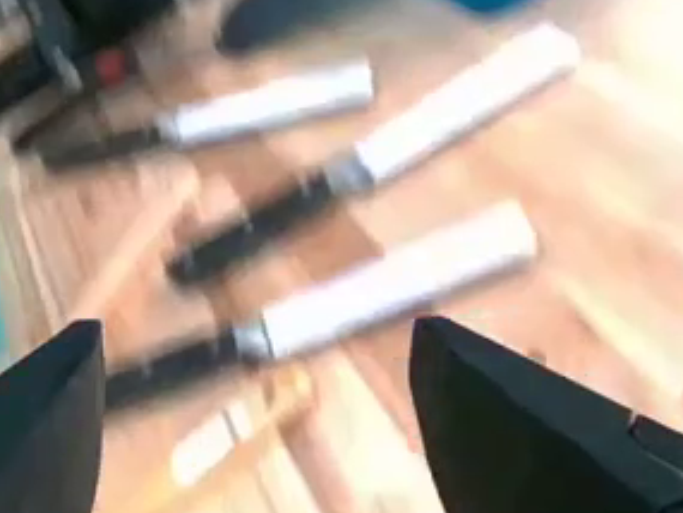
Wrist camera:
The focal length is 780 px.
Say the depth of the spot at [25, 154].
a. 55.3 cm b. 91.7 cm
a
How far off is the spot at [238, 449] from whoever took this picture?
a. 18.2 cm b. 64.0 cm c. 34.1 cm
c
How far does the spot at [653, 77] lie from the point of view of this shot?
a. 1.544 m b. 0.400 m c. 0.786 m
b
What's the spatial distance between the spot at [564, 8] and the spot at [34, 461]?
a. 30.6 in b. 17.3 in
b
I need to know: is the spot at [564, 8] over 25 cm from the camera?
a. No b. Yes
b
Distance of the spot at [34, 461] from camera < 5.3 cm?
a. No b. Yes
a
